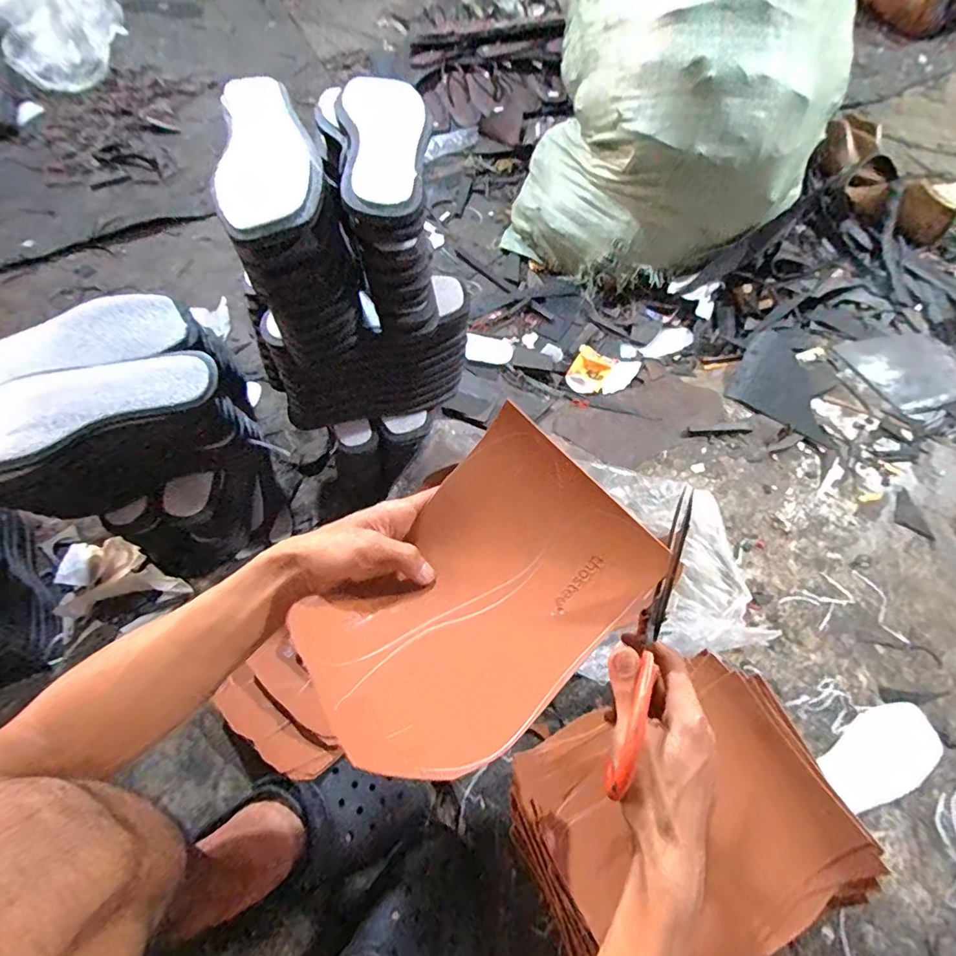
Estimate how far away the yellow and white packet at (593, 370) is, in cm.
90.2
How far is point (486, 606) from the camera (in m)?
0.334
